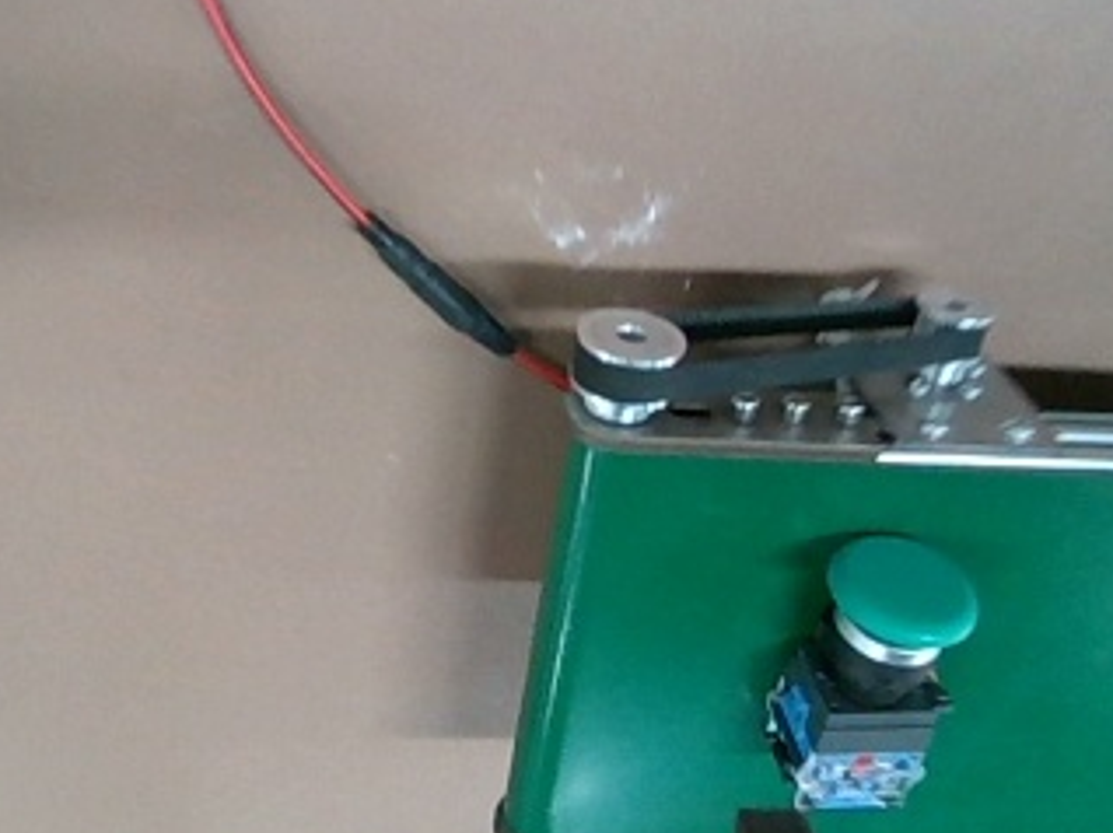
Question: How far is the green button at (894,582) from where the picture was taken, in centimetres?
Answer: roughly 35.8 cm

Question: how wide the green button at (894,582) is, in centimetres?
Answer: roughly 3.9 cm

